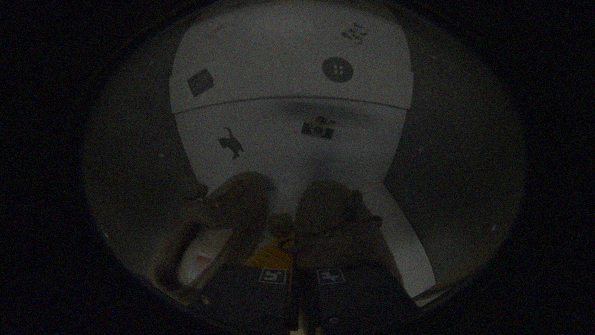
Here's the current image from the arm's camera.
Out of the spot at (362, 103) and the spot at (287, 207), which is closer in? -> the spot at (362, 103)
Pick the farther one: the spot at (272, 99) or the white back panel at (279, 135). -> the white back panel at (279, 135)
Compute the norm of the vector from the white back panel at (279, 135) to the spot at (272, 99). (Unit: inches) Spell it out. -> two inches
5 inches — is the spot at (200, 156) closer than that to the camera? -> no
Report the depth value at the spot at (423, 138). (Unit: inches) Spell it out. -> six inches
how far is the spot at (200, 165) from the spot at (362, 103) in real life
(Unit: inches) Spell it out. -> eleven inches
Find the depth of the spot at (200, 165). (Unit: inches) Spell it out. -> eight inches
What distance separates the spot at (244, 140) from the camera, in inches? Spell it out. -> eight inches
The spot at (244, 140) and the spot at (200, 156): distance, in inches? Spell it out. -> three inches
